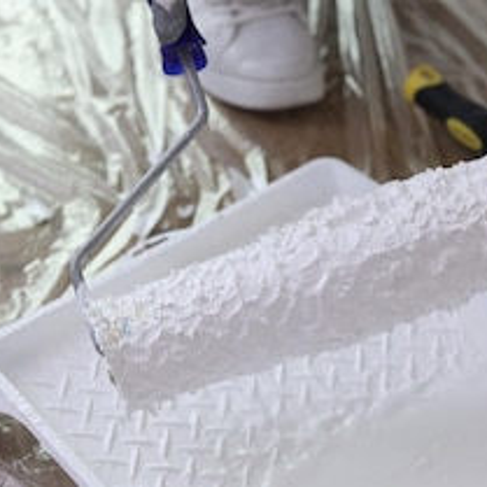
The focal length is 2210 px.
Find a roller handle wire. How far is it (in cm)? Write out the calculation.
Location: (138, 189)
Edges: (89, 339), (199, 64)
Span in pixels = sqrt((199 - 89)^2 + (339 - 64)^2) = 296 px
Real span: about 16.1 cm
Distance from the camera = focal length * real span / span in pixels = 2210 * 16.1 / 296 = 120.2 cm
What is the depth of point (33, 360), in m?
1.25
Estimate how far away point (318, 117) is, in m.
1.52
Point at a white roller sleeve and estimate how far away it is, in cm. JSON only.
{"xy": [334, 280], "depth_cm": 117.5}
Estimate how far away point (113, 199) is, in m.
1.44
